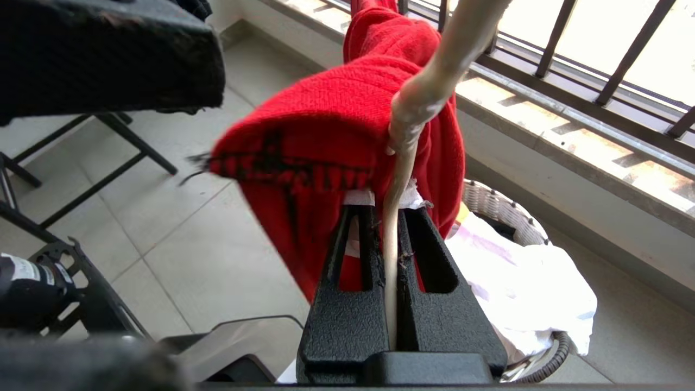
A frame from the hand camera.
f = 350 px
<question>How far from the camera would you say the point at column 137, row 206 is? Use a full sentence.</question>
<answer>From where the picture was taken, the point at column 137, row 206 is about 46.7 inches away.</answer>
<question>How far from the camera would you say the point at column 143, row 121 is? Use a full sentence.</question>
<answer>The point at column 143, row 121 lies at roughly 54.7 inches from the camera.</answer>
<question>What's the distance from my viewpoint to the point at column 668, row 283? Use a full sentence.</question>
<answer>The scene depth at the point at column 668, row 283 is 30.5 inches.</answer>
